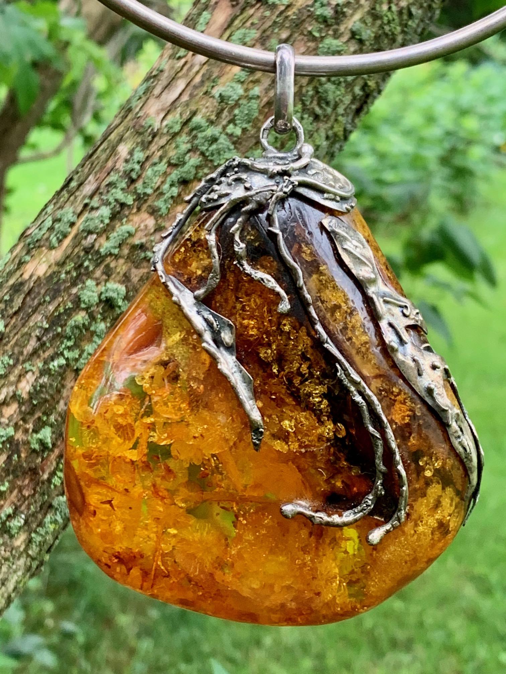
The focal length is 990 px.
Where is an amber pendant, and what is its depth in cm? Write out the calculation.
Position in the image: (270, 410)
Edge pixels: (264, 623), (270, 120)
Size in pixels = sqrt((270 - 264)^2 + (623 - 120)^2) = 503 px
Physical size ≈ 7.5 cm
Distance = focal length * physical size / size in pixels = 990 * 7.5 / 503 = 14.8 cm
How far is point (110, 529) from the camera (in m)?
0.152
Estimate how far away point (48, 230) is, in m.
0.178
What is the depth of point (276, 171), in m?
0.150
